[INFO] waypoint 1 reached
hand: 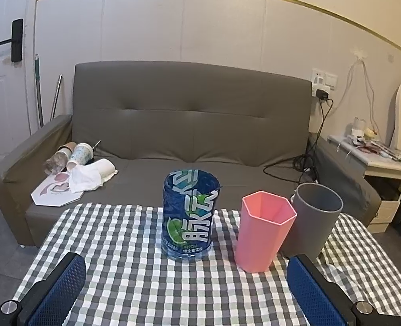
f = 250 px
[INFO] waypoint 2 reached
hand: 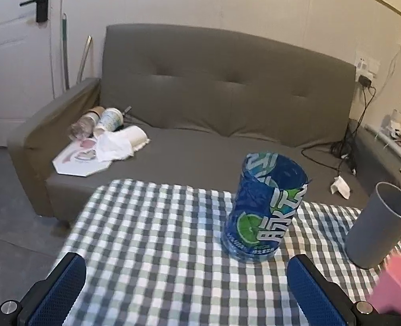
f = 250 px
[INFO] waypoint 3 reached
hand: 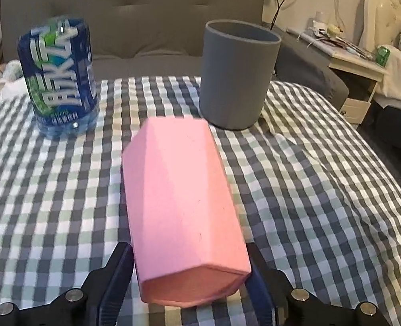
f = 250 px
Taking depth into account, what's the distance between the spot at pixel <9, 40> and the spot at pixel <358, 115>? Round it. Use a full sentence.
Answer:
The spot at pixel <358, 115> lies at a distance from the spot at pixel <9, 40> of about 70 inches.
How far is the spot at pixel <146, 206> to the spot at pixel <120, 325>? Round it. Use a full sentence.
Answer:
Going straight from the spot at pixel <146, 206> to the spot at pixel <120, 325> covers 3 inches.
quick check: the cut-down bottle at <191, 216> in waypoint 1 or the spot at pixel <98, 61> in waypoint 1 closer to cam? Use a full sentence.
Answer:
Looking at the cut-down bottle at <191, 216> in waypoint 1 and the spot at pixel <98, 61> in waypoint 1, what sits nearer the lens is the cut-down bottle at <191, 216> in waypoint 1.
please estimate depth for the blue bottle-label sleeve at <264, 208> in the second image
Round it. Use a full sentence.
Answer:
The depth at the blue bottle-label sleeve at <264, 208> in the second image is 8 inches.
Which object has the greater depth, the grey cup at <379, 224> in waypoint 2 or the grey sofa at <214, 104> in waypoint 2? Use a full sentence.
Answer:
Between the grey cup at <379, 224> in waypoint 2 and the grey sofa at <214, 104> in waypoint 2, the one lying at greater depth is the grey sofa.
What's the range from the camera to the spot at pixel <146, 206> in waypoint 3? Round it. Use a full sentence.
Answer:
The range from the camera to the spot at pixel <146, 206> in waypoint 3 is 4 inches.
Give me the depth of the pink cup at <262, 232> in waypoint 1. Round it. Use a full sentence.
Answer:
The distance from the camera to the pink cup at <262, 232> in waypoint 1 is 10 inches.
